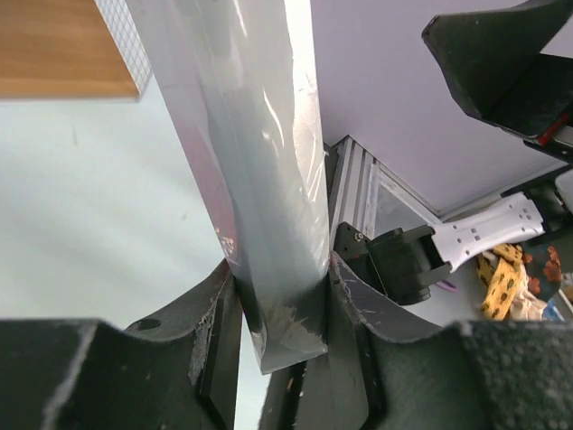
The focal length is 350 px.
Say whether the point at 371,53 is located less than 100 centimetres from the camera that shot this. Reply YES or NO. YES
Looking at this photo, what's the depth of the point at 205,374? Its depth is about 7 centimetres.
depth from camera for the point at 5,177 It's roughly 32 centimetres from the lens.
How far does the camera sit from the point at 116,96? It's roughly 41 centimetres from the lens.
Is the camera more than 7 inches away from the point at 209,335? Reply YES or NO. NO
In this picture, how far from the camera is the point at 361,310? 8 centimetres, roughly.
